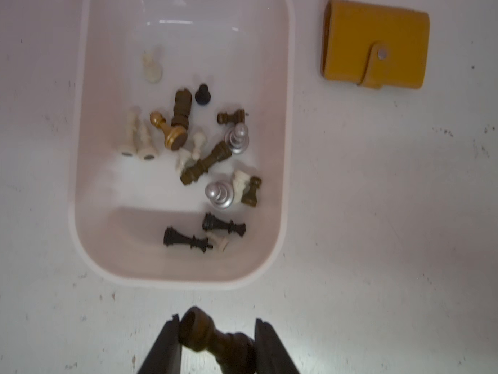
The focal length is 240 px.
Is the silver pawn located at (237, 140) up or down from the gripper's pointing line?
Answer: The gripper should go up.
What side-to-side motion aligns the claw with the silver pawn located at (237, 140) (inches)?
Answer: I'd say 0.8 in right.
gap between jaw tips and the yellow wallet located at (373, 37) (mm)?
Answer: 298 mm, roughly.
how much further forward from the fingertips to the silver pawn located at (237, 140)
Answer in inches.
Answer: 6.8 in ahead.
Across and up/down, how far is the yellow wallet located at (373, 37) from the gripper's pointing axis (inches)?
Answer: You'd move 6.3 in right and 4.5 in up.
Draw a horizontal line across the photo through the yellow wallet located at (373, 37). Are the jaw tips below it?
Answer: Yes.
